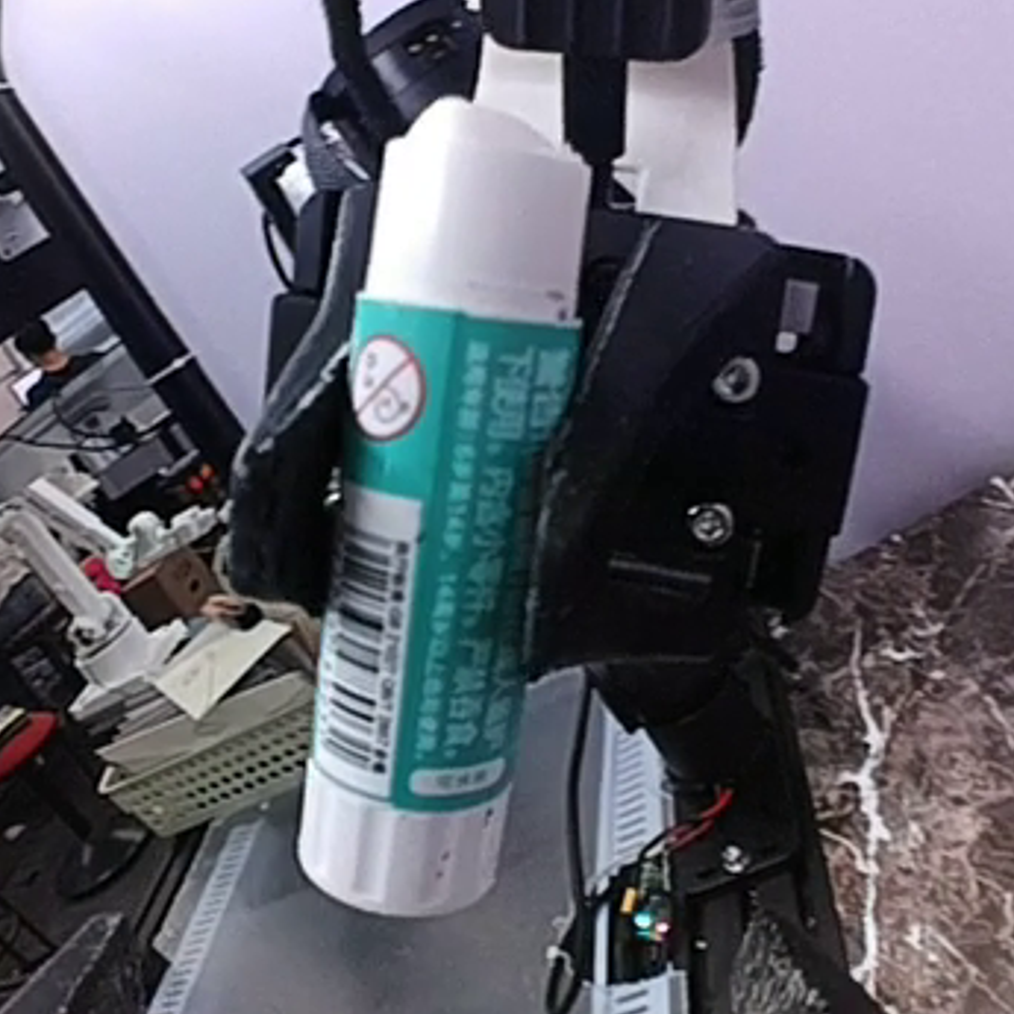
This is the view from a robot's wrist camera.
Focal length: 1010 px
What does the teal-and-white glue stick measure across?
1) 3 cm
2) 2 cm
2
